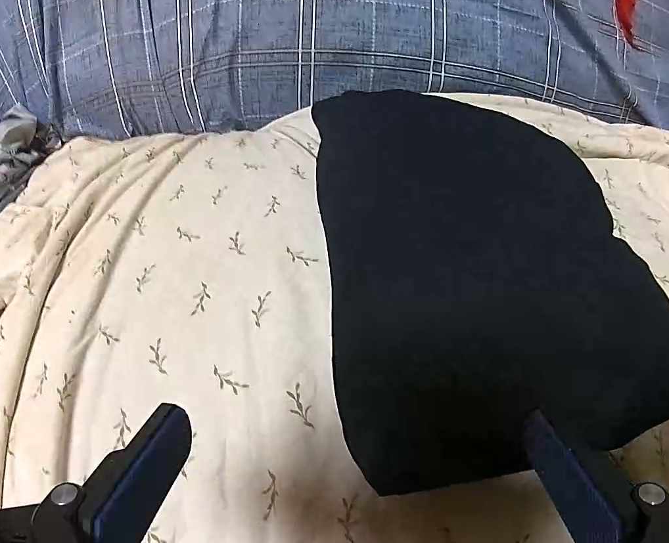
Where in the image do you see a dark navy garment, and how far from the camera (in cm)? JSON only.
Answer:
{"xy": [472, 284], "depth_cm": 23.2}

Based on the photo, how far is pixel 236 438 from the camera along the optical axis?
0.215 metres

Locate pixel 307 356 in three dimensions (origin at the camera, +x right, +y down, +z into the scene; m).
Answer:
(-0.017, 0.052, 0.249)

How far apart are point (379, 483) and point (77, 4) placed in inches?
23.73

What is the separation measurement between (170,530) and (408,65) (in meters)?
0.512

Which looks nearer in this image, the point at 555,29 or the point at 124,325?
the point at 124,325

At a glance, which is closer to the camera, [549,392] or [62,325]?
[549,392]

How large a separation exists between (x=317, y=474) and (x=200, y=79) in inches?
17.65

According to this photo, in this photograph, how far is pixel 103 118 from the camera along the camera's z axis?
45.3cm

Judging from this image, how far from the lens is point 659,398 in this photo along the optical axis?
18.8 cm

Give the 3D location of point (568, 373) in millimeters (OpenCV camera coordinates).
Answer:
(130, 57, 198)

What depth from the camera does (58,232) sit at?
0.317 metres

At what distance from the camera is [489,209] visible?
26.8cm

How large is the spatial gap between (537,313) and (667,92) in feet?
1.833

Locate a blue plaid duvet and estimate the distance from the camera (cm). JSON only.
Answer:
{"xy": [341, 0], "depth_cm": 41.3}

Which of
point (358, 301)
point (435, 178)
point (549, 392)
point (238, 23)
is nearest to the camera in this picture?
point (549, 392)

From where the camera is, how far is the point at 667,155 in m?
0.390

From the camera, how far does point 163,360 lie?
0.245 metres

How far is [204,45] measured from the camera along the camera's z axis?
421 mm
